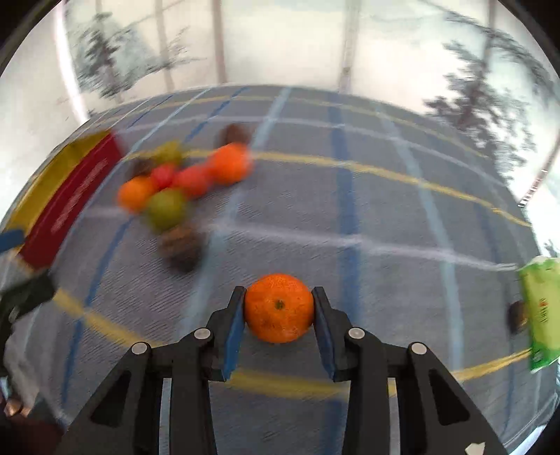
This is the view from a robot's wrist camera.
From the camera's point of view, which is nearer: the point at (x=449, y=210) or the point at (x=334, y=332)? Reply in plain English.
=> The point at (x=334, y=332), it seems.
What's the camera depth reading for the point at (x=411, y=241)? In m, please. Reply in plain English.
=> The camera is 0.167 metres from the point at (x=411, y=241).
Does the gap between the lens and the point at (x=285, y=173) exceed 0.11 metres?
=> Yes.
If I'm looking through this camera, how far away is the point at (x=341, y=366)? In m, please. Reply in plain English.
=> It's roughly 0.063 metres from the lens.
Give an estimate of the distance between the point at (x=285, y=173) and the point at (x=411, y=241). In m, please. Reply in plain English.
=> That's roughly 0.140 metres.
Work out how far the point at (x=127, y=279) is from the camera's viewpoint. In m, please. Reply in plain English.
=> Roughly 0.143 metres from the viewpoint.
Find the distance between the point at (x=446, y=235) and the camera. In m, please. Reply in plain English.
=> Somewhere near 0.172 metres.
